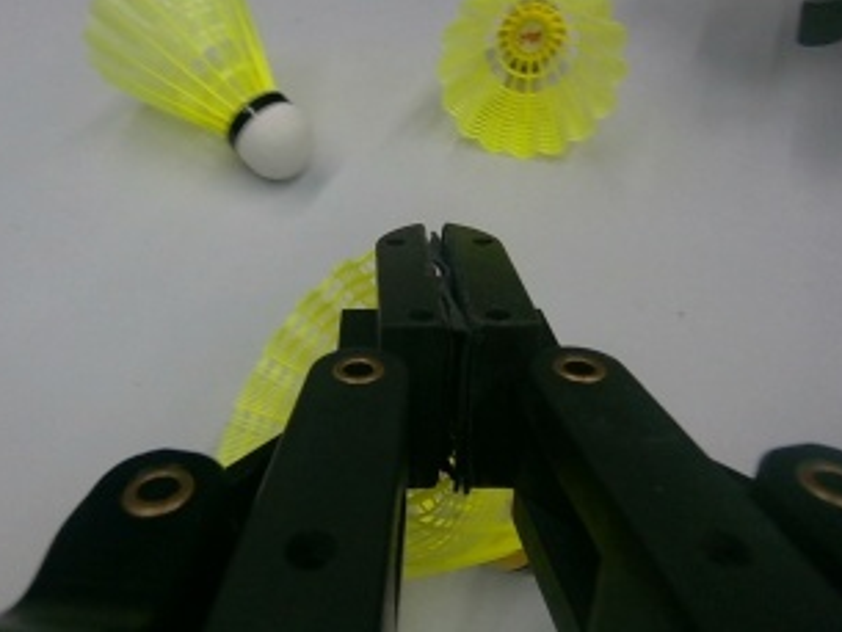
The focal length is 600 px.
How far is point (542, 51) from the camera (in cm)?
25.0
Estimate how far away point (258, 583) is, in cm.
4.9
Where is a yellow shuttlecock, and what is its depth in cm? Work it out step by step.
Location: (178, 51)
Edge pixels: (179, 115), (246, 7)
Apparent size = sqrt((246 - 179)^2 + (115 - 7)^2) = 127 px
True size: about 4.6 cm
Distance from the camera = focal length * true size / apparent size = 600 * 4.6 / 127 = 21.7 cm
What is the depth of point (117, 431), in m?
0.159
